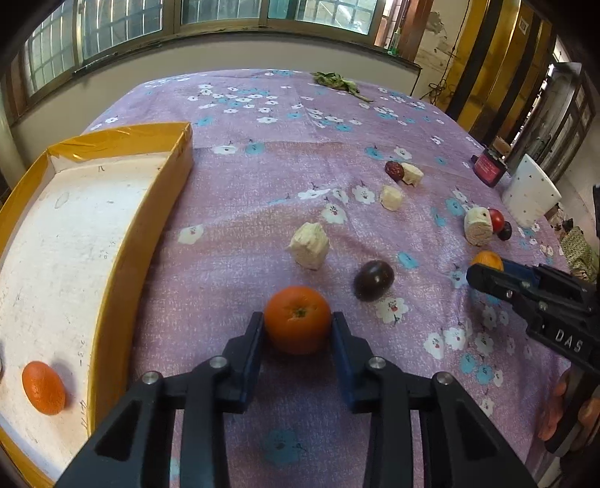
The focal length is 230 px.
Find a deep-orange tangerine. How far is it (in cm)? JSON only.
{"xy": [298, 318], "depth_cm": 10.2}
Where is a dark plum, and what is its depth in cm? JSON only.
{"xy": [374, 280], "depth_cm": 12.9}
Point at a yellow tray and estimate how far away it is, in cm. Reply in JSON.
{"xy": [123, 240], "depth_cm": 9.5}
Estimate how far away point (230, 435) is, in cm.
8.8
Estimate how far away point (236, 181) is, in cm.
18.5
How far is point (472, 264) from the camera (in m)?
0.140
